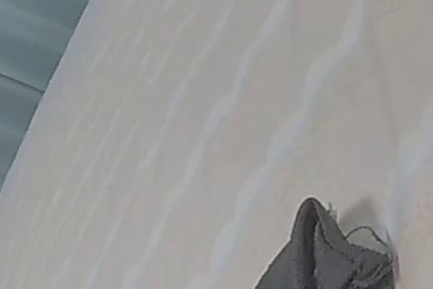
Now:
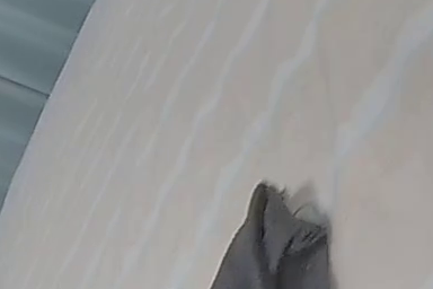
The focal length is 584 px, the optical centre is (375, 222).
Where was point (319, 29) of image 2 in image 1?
[367, 17]
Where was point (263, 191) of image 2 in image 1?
[310, 209]
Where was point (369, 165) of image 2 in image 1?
out of view
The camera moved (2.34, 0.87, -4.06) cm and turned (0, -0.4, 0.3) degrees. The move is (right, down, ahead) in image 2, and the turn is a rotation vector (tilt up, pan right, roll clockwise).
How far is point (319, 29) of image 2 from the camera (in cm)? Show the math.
Match in image 1: (367, 17)
Lens distortion: too large to triangulate
Depth by eye ≈ 25.9 cm
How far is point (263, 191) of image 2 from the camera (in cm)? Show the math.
Match in image 1: (310, 209)
Lens distortion: small
Without the rotation = (310, 209) rotated by (0, 0.4, -0.3) degrees = (314, 209)
Disparity in x = 314 − 263 = 51 px
Pixels from centre = 314 − 375 = -61 px
Depth = (focal length × move right − pixels from centre × move ahead) ÷ disparity = (584 × 2.34 − (-61) × (-4.06)) ÷ 51 = (1366.56 − 247.66) ÷ 51 = 1118.9 ÷ 51 = 21.9 cm
